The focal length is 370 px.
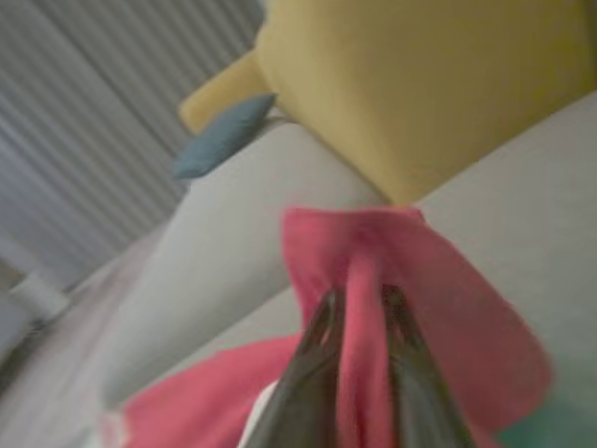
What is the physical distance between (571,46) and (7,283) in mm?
3775

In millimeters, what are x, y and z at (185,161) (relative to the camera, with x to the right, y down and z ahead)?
(-479, -263, 1737)

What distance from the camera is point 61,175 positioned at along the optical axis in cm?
360.7

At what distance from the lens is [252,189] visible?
2.867 ft

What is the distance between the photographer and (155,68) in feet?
11.246

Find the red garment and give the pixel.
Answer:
(449,321)

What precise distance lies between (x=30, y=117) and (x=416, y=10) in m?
3.873

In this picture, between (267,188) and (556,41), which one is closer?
(556,41)

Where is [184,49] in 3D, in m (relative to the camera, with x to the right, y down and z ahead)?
(-0.916, -1.429, 3.399)

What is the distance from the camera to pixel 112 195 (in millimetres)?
3699

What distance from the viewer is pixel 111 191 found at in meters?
3.688

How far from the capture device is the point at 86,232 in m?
3.774

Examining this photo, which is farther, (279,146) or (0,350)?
(0,350)

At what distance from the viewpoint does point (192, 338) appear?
1.818 ft

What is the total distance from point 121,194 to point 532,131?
150.09 inches

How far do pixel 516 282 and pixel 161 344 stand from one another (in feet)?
1.698

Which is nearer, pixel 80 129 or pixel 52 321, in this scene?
pixel 52 321

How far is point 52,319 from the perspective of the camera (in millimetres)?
3102
